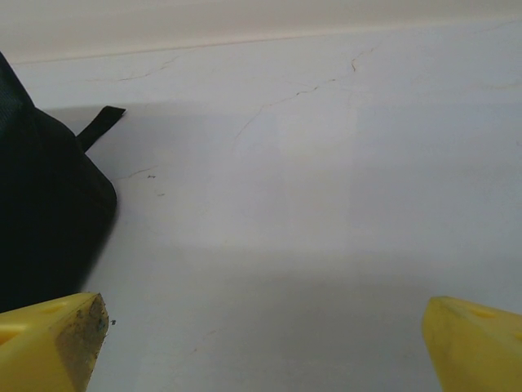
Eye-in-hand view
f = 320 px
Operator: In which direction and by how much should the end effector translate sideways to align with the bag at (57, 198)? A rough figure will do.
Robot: I'd say 12 cm to the left.
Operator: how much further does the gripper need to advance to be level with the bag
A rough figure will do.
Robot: 9 cm in the pointing direction.
